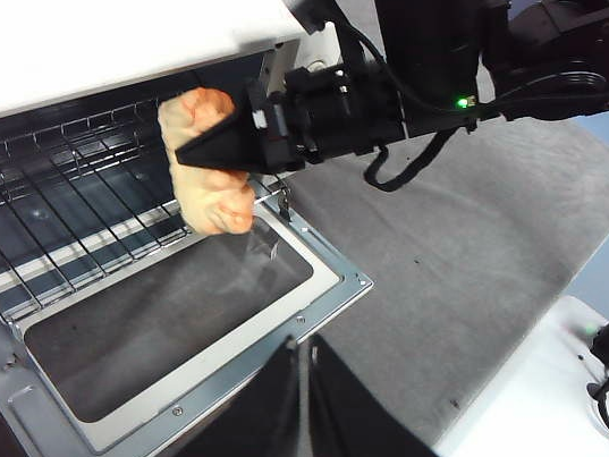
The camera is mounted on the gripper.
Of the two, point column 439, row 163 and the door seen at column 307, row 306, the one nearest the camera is the door seen at column 307, row 306.
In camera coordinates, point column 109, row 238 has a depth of 44 cm.
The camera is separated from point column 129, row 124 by 52 cm.
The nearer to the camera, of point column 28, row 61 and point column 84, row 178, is point column 28, row 61.
